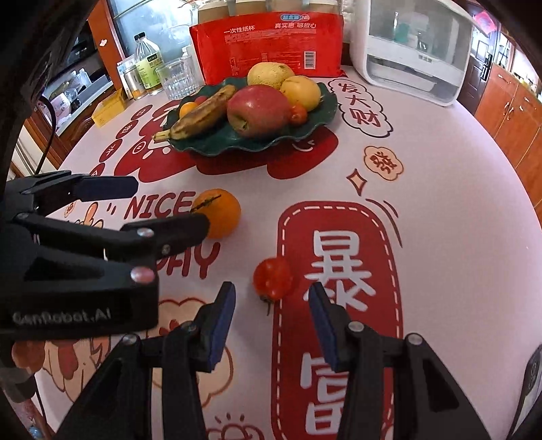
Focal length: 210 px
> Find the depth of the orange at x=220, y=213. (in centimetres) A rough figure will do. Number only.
14
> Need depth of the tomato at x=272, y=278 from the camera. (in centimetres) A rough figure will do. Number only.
13
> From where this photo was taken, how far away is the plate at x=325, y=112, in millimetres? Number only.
212
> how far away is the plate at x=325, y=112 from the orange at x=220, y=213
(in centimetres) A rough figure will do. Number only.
18
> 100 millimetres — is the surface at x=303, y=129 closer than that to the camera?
Nope
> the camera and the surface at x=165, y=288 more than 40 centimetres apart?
Nope
